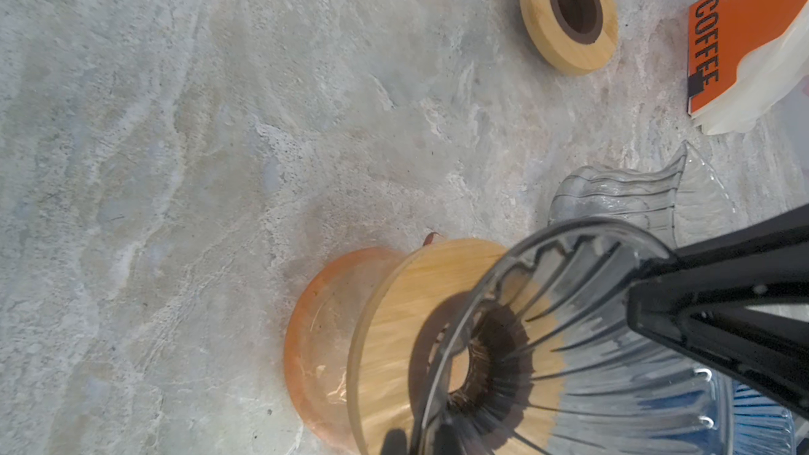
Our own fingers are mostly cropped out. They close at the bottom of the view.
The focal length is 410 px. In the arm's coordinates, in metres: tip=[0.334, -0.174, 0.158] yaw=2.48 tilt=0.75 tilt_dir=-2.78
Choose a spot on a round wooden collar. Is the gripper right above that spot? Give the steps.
Round wooden collar: pixel (395, 341)
Going straight down, the gripper lands at: (342, 394)
Gap right in the picture ≈ 0.019 m
Gap up in the picture ≈ 0.016 m
Picture right, in the arm's axes = (cos(yaw), sin(yaw)) = (cos(2.48), sin(2.48)) = (-0.789, 0.614)
Picture up, in the arm's axes = (-sin(yaw), cos(yaw)) = (-0.614, -0.789)
Move = gap right · picture right + gap up · picture up = 0.019 · (-0.789, 0.614) + 0.016 · (-0.614, -0.789) = (-0.025, -0.001) m
Goal = tip + move = (0.334, -0.174) + (-0.025, -0.001) = (0.309, -0.175) m
Length of the move = √((-0.025)² + (-0.001)²) = 0.025 m
Lined up (within 0.02 m)? 0.025 ≥ 0.02, so no
